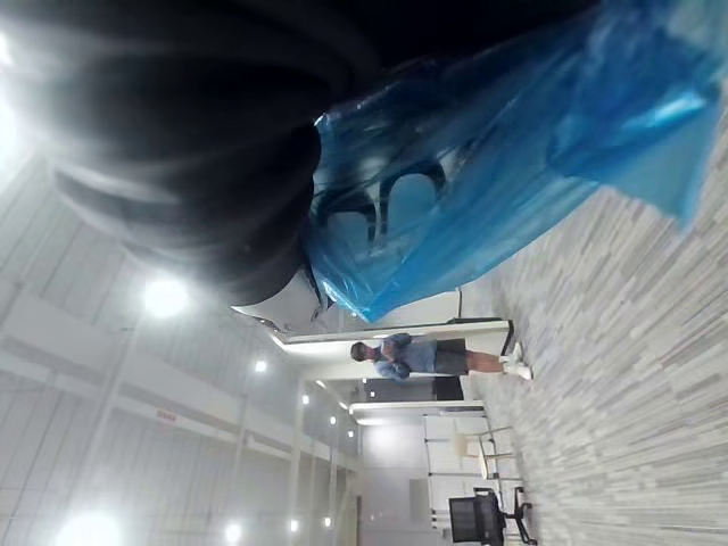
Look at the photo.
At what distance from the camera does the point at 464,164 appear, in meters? Somewhere near 0.083 meters.
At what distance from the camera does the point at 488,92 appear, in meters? Somewhere near 0.076 meters.
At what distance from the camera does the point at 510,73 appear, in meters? Somewhere near 0.076 meters.
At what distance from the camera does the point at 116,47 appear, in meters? Somewhere near 0.044 meters.
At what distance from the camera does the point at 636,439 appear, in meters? Somewhere near 1.499 meters.
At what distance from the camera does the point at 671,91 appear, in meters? Somewhere near 0.089 meters.
